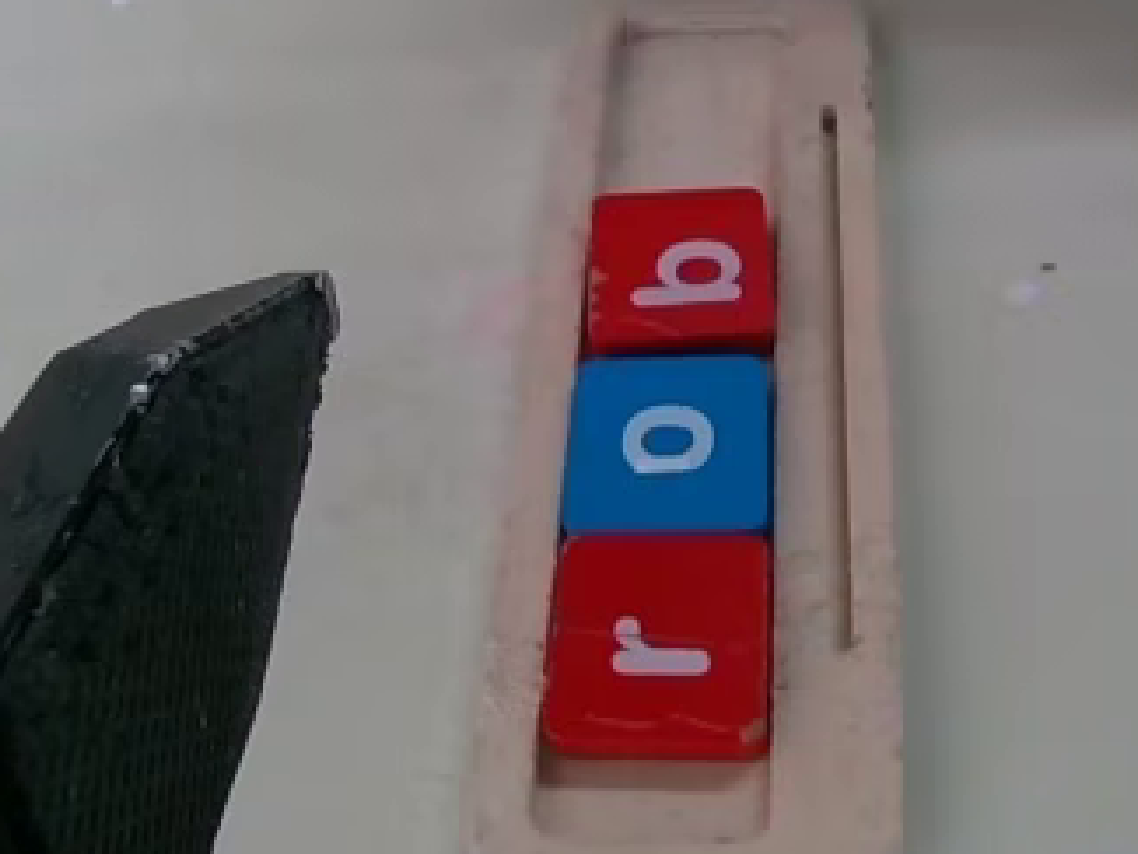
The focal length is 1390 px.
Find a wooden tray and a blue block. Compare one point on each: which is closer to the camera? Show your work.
Wooden tray: at (740, 92), depth ≈ 25.9 cm
Blue block: at (670, 432), depth ≈ 21.0 cm
Depths: 21.0 < 25.9
Closer to the camera: blue block
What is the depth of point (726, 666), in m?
0.19
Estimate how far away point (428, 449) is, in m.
0.22
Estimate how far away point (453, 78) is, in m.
0.27
